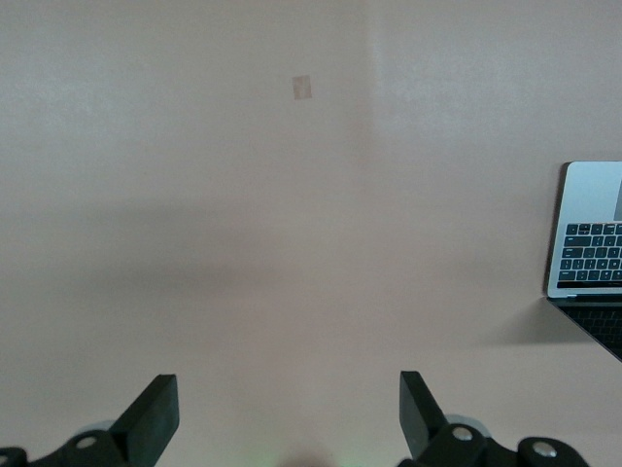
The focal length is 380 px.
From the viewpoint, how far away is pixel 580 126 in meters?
0.531

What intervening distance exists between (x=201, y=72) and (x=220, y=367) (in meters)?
0.447

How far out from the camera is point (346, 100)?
20.37 inches

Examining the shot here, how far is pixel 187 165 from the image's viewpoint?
1.754 ft

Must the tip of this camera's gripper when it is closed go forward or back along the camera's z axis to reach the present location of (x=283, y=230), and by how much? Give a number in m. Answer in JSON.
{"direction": "forward", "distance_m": 0.395}

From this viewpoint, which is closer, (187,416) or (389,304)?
(389,304)

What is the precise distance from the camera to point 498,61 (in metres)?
0.508

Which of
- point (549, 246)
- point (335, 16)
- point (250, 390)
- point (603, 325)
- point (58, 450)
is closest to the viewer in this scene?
point (58, 450)

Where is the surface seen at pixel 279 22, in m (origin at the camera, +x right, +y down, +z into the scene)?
(-0.046, -0.283, 0.493)

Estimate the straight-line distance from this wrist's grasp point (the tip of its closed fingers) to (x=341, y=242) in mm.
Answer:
408

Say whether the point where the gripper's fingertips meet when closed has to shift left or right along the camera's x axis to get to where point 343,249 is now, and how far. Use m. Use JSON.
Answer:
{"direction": "right", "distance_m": 0.055}

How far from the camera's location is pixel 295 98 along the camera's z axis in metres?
0.516

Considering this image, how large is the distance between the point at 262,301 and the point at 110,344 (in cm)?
25.8

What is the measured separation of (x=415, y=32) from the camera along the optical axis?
1.635 ft

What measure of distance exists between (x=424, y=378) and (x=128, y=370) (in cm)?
48.7

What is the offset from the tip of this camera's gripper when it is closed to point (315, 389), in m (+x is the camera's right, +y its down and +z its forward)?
(0.013, 0.191, 0.461)

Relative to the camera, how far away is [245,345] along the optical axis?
23.77 inches

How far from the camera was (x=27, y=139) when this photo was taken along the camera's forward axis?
52.2 centimetres

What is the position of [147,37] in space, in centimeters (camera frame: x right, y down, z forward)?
(-22.1, -26.5, 49.4)

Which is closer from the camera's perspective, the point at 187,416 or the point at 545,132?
the point at 545,132

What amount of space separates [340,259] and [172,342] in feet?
0.987

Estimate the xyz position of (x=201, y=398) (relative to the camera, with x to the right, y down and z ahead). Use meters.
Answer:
(-0.188, 0.268, 0.626)

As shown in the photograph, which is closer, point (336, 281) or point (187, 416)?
point (336, 281)

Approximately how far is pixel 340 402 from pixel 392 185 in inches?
14.56

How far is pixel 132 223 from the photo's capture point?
0.553 meters

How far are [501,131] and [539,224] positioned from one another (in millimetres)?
154

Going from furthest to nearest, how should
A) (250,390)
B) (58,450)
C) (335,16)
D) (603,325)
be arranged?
(250,390) > (603,325) > (335,16) > (58,450)
